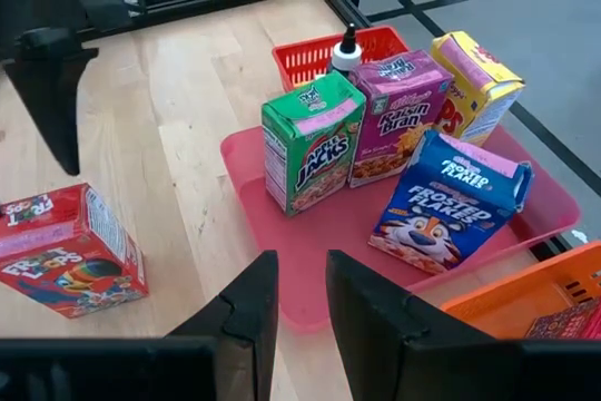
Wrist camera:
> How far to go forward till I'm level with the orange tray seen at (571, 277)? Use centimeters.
15.8 centimeters
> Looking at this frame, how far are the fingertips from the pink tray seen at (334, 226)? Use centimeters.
25.0 centimeters
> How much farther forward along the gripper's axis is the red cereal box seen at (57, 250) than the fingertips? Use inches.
4.1 inches
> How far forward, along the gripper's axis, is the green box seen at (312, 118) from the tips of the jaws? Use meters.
0.178 meters
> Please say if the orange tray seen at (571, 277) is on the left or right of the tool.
right
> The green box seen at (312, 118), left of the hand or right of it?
right
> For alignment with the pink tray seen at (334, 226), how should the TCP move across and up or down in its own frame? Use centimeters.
5.6 centimeters right, 9.1 centimeters down
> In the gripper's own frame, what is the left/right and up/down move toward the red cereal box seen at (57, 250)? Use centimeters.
14.0 centimeters left, 5.1 centimeters down
